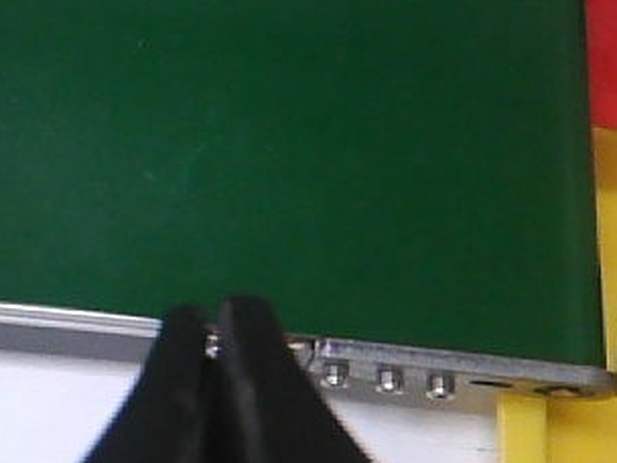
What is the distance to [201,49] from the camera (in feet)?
0.955

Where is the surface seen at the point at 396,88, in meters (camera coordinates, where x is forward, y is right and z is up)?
(0.295, 0.026, 0.042)

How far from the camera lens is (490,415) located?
1.110 ft

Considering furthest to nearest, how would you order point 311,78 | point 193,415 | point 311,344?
point 311,78 > point 311,344 > point 193,415

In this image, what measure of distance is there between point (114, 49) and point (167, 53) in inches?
0.62

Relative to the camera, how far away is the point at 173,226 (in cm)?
27.5

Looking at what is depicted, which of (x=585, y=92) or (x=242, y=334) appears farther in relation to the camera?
(x=585, y=92)

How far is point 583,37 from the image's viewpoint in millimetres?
310

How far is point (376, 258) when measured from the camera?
11.00 inches

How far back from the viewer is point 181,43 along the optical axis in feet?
0.955

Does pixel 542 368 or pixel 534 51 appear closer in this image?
pixel 542 368

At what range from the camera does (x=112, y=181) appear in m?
0.276

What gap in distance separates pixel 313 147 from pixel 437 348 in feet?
0.210

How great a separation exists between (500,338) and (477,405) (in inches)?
2.56

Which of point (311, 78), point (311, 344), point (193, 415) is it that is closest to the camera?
point (193, 415)

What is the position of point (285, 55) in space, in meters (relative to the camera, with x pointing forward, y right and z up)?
(0.294, -0.007, 0.052)

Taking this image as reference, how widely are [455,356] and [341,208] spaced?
49mm

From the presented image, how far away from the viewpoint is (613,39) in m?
0.383

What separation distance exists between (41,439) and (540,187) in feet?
0.564

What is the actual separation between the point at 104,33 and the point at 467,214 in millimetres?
117

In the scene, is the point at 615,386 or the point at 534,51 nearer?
the point at 615,386

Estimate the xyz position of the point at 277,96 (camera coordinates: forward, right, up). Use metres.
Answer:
(0.290, -0.009, 0.039)

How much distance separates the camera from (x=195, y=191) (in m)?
0.279
